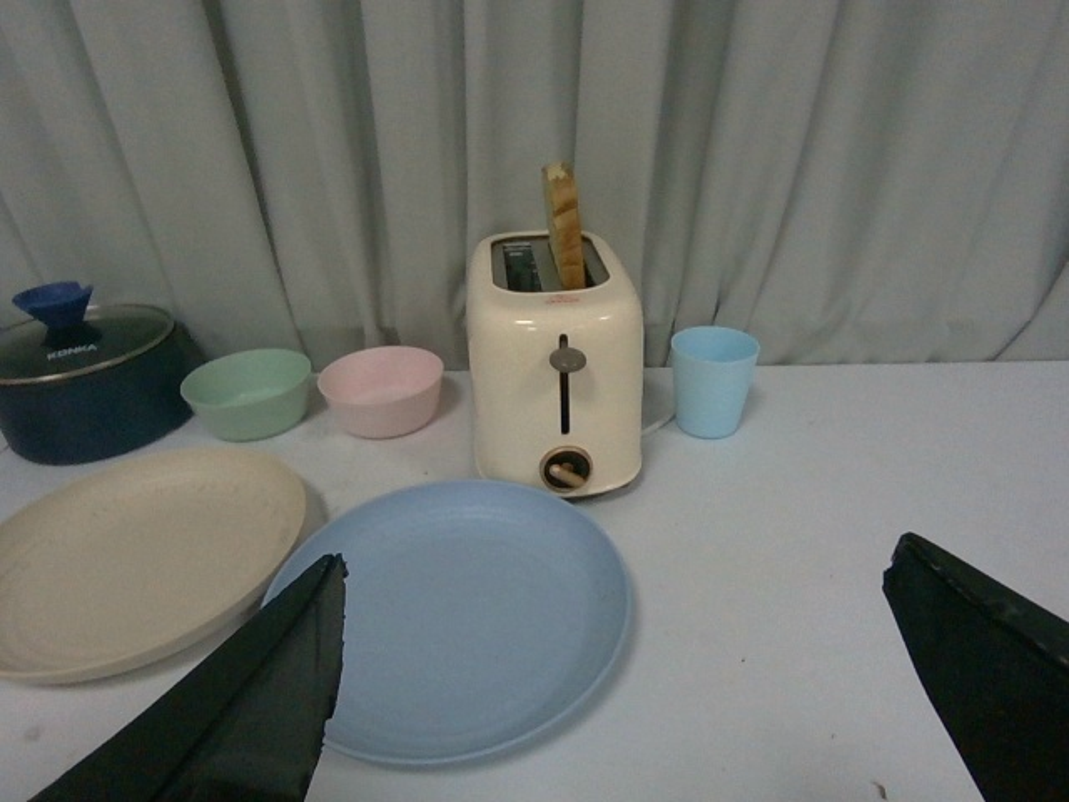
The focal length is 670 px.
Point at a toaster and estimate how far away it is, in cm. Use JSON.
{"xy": [555, 351], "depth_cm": 44.4}
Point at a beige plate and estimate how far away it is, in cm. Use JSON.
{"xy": [136, 560], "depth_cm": 47.3}
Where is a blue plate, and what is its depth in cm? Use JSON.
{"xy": [488, 593], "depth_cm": 43.8}
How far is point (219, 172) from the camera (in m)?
0.589
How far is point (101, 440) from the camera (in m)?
0.588
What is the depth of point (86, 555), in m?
0.478
